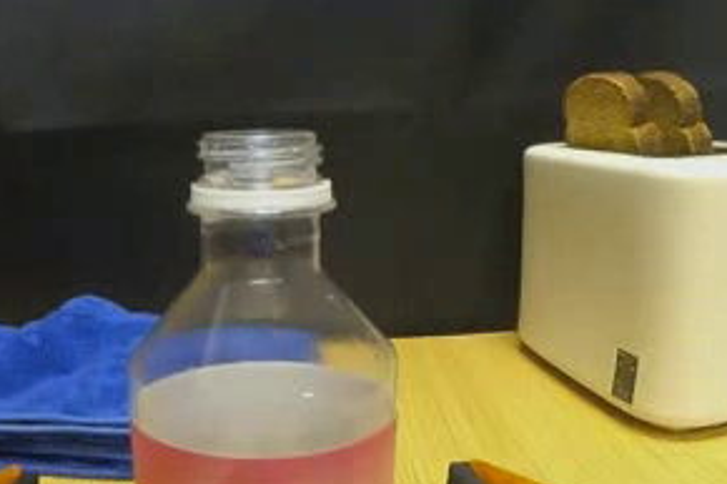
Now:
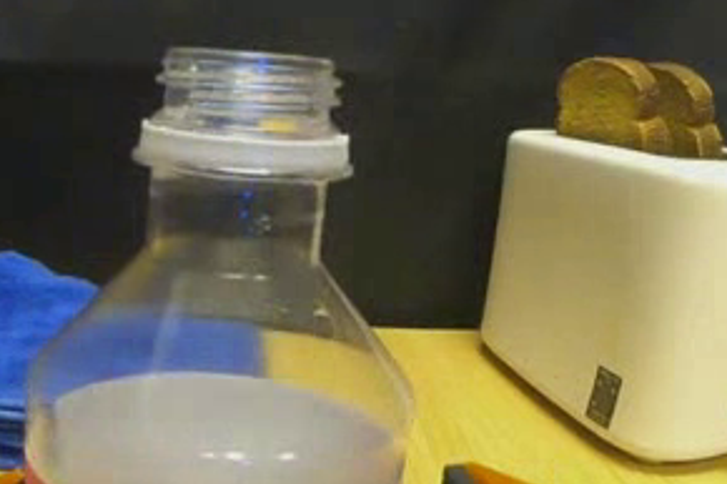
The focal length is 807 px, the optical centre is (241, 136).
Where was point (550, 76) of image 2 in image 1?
[556, 94]
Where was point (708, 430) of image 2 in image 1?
[721, 397]
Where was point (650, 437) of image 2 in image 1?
[669, 408]
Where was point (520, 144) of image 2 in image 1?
[533, 159]
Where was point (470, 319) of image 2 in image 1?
[508, 320]
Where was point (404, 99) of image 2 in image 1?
[425, 129]
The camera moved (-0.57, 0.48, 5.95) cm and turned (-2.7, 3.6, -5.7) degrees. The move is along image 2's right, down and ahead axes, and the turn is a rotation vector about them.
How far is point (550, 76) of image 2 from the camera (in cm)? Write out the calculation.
In image 1: (556, 94)
Lens distortion: too large to triangulate
Estimated depth ~ 51.9 cm
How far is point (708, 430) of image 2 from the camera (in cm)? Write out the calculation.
In image 1: (721, 397)
Lens distortion: too large to triangulate
Estimated depth ~ 30.4 cm
